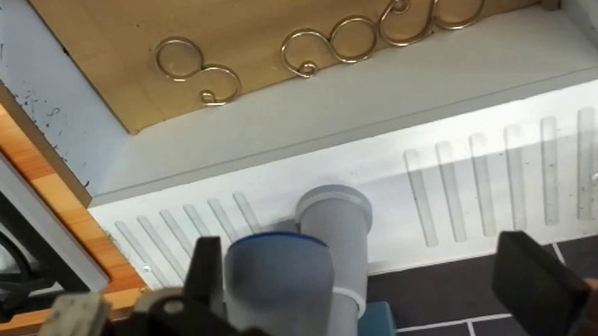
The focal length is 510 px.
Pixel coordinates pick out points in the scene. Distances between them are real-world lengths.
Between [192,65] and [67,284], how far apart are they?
192 millimetres

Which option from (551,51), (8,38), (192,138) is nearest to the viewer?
(551,51)

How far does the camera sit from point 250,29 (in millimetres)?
373

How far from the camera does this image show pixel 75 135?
367 millimetres

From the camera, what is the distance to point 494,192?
0.317 metres

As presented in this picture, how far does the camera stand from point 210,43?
1.248ft

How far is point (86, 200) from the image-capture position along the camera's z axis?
356mm

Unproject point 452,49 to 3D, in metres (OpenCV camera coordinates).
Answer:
(0.102, -0.078, 0.346)

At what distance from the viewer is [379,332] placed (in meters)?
0.333

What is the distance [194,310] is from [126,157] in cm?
31.6

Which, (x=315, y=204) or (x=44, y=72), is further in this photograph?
(x=44, y=72)

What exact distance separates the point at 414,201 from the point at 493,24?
0.438ft

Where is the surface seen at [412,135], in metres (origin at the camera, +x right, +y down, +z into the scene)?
(0.065, -0.019, 0.297)

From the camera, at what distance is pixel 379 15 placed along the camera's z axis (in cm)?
36.2

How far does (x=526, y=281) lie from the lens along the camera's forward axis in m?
0.143

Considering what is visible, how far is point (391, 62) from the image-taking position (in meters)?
0.365

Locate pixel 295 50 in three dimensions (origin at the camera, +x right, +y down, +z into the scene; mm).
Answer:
(-3, -87, 382)

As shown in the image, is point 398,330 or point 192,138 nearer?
point 398,330

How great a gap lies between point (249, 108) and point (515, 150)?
0.190 metres

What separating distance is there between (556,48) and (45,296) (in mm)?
397

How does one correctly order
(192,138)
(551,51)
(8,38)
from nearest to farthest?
1. (551,51)
2. (8,38)
3. (192,138)

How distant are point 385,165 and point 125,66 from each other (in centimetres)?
21.9

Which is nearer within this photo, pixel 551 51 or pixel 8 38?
pixel 551 51
